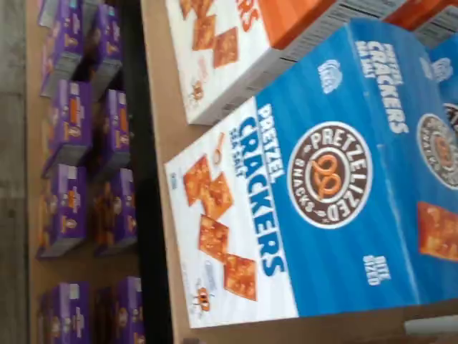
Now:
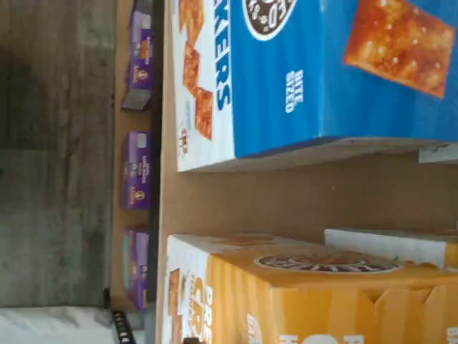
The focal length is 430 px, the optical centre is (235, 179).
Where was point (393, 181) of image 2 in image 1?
hidden
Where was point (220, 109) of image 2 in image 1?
[268, 275]
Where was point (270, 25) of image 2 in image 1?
[331, 219]
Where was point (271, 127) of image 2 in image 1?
[351, 294]
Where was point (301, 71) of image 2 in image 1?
[383, 256]
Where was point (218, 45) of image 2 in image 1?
[259, 224]
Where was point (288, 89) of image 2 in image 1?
[368, 268]
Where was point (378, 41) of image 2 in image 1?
[433, 235]
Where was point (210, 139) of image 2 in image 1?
[253, 299]
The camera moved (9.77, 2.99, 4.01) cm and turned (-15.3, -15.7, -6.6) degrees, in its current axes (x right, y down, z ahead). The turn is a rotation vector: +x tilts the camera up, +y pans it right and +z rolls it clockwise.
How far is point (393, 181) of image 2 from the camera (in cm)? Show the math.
Match in image 1: hidden, so can't triangulate
Depth by eye ≈ 39.0 cm
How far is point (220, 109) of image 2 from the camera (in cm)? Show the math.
Match in image 1: (268, 275)
Lens distortion: small
With the camera's turn undone = (268, 275) rotated by (15.3, 15.7, 6.6) degrees = (385, 171)
Disparity in x = 385 - 220 = 165 px
Pixels from centre = 385 - 235 = 150 px
Depth = (focal length · move right - pixels from centre · move ahead) / disparity = (430 · 9.77 - 150 · 4.01) / 165 = (4201.1 - 601.5) / 165 = 3599.6 / 165 = 21.8 cm
